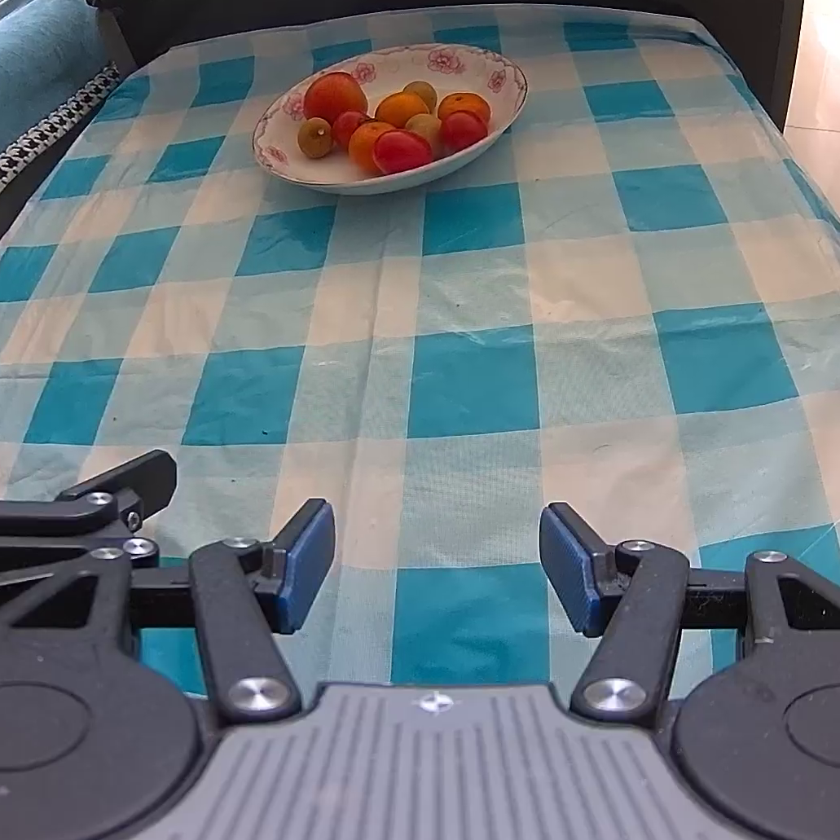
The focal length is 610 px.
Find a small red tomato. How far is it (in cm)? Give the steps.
Pixel: (399, 151)
Opposite edges: (373, 157), (428, 143)
Size in pixels = √((428 - 373)² + (157 - 143)²) = 57 px
Physical size ≈ 3.2 cm
Depth = focal length × physical size / size in pixels = 610 × 3.2 / 57 = 34.2 cm
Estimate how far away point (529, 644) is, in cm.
19.5
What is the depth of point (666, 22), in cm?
41.6
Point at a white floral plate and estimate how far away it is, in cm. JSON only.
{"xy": [454, 67], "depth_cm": 40.8}
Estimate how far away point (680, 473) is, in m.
0.22
